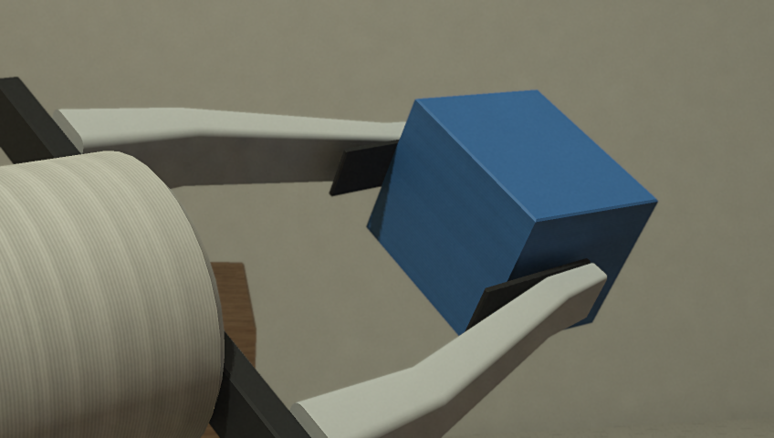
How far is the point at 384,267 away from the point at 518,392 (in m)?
0.56

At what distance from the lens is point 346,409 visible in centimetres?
21.3

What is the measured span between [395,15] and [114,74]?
2.416ft

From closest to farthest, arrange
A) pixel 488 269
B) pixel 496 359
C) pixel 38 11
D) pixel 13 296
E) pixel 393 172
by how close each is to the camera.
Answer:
pixel 13 296 → pixel 496 359 → pixel 488 269 → pixel 393 172 → pixel 38 11

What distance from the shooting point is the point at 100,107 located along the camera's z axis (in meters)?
3.02

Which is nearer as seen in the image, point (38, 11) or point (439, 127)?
point (439, 127)

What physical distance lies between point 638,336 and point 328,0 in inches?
52.50

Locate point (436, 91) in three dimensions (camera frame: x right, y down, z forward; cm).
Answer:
(13.2, -33.9, 327.4)

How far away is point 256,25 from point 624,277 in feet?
4.21

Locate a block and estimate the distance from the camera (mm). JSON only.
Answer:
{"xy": [502, 199], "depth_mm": 270}

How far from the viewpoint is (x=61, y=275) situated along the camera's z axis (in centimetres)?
19.3

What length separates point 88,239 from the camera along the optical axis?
7.81 inches

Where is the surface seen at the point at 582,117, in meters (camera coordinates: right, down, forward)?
(0.543, -0.282, 3.412)

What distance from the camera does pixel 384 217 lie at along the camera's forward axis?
304 millimetres

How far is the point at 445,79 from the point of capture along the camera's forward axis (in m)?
3.28

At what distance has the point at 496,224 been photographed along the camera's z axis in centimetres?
27.2

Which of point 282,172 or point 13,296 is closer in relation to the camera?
point 13,296

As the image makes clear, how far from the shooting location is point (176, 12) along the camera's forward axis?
3.04 m
